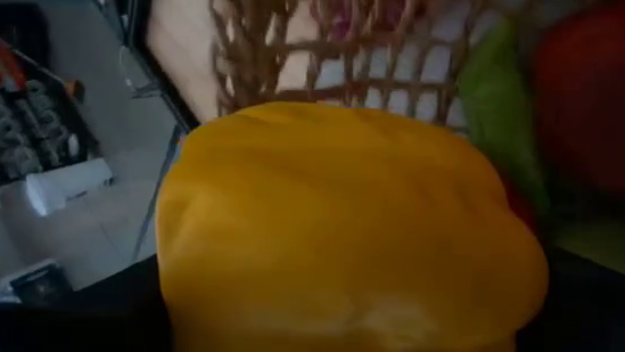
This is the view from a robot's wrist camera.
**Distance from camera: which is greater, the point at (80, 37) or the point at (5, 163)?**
the point at (5, 163)

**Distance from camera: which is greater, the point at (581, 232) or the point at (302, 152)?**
the point at (581, 232)

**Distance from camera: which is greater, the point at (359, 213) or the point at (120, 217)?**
the point at (120, 217)

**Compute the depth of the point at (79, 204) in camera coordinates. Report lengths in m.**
4.35 meters

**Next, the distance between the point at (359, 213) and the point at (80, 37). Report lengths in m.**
3.85 meters

